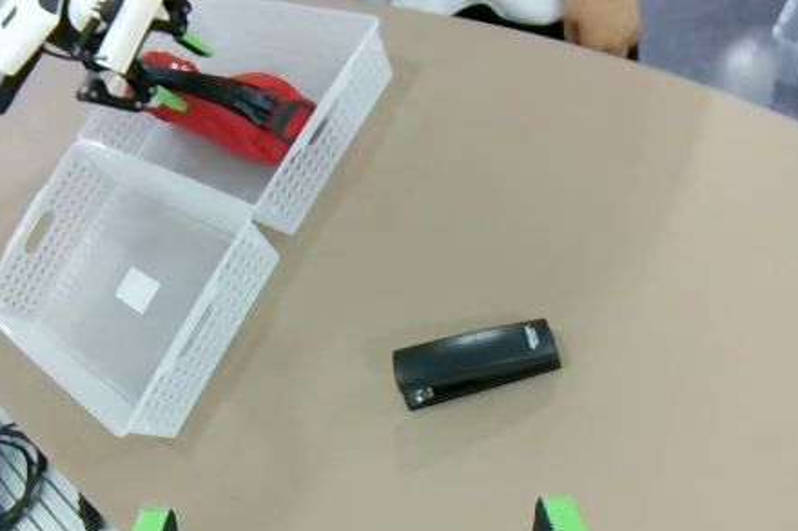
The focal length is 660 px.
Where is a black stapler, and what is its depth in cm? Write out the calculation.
Position in the image: (437, 372)
Edges: (398, 382), (551, 338)
Apparent size = sqrt((551 - 398)**2 + (382 - 338)**2) = 159 px
Actual size ~ 11.2 cm
Depth = focal length * actual size / apparent size = 660 * 11.2 / 159 = 46.5 cm
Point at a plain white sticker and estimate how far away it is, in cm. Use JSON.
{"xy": [138, 287], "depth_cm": 65.1}
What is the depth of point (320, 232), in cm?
58.5
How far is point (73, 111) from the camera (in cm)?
81.7
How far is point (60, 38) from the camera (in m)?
0.448
